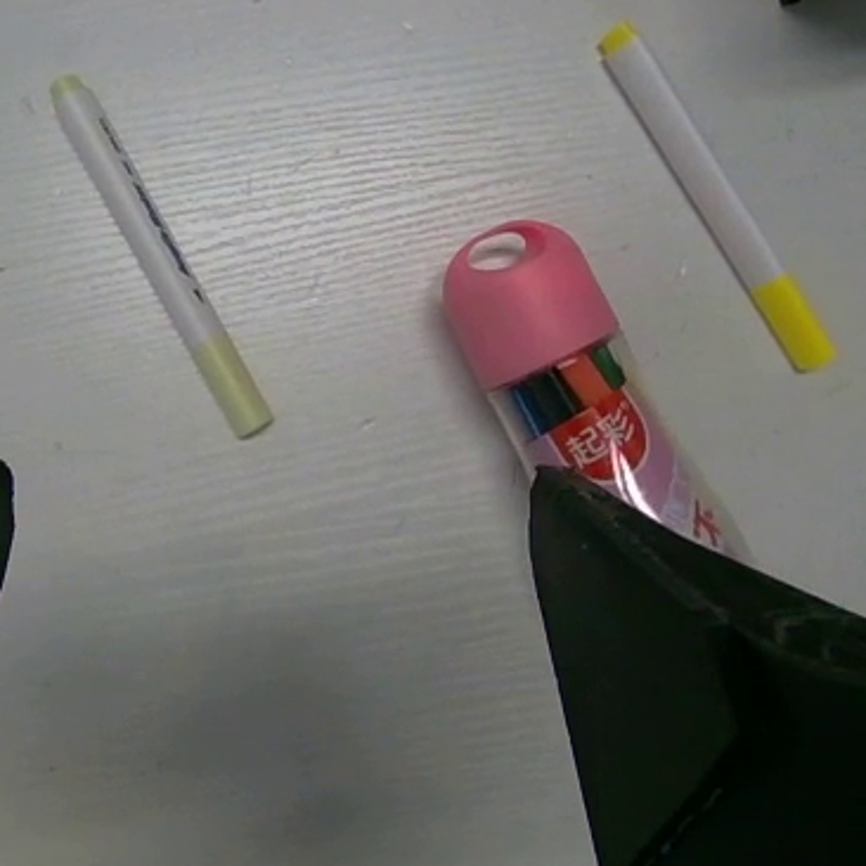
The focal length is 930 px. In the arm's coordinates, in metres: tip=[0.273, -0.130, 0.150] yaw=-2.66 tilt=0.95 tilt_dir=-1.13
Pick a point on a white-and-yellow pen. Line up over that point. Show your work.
White-and-yellow pen: at (159, 249)
Spot straight below the gripper: (265, 462)
Offset right in the picture ≈ -0.032 m
Offset up in the picture ≈ 0.065 m
Picture right, in the arm's axes = (cos(yaw), sin(yaw)) = (cos(-2.66), sin(-2.66)) = (-0.886, -0.463)
Picture up, in the arm's axes = (-sin(yaw), cos(yaw)) = (0.463, -0.886)
Move = offset right * picture right + offset up * picture up = -0.032 * (-0.886, -0.463) + 0.065 * (0.463, -0.886) = (0.058, -0.043) m
New position = tip + move = (0.273, -0.130) + (0.058, -0.043) = (0.331, -0.173) m
Distance to move = sqrt(0.058^2 + (-0.043)^2) = 0.072 m
Lined up to begin with (within 0.02 m)? 0.072 >= 0.02, so no
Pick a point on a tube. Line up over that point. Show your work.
Tube: at (538, 325)
Spot straight below the gripper: (265, 462)
Offset right in the picture ≈ 0.074 m
Offset up in the picture ≈ 0.038 m
Picture right, in the arm's axes = (cos(yaw), sin(yaw)) = (cos(-2.66), sin(-2.66)) = (-0.886, -0.463)
Picture up, in the arm's axes = (-sin(yaw), cos(yaw)) = (0.463, -0.886)
Move = offset right * picture right + offset up * picture up = 0.074 * (-0.886, -0.463) + 0.038 * (0.463, -0.886) = (-0.048, -0.068) m
New position = tip + move = (0.273, -0.130) + (-0.048, -0.068) = (0.225, -0.198) m
Distance to move = sqrt((-0.048)^2 + (-0.068)^2) = 0.083 m
Lined up to begin with (within 0.02 m)? 0.083 >= 0.02, so no
